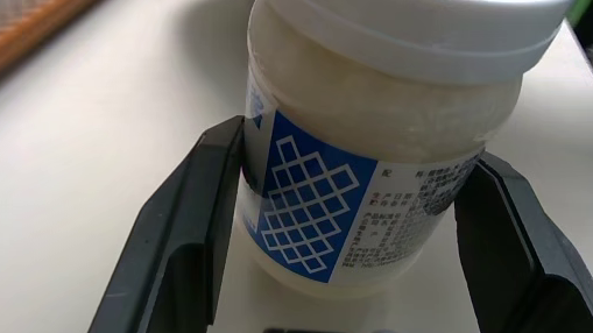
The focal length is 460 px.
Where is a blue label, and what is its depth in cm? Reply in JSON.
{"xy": [316, 183], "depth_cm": 8.6}
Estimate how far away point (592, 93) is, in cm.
28.8
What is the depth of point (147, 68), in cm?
21.6
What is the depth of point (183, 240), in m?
0.07
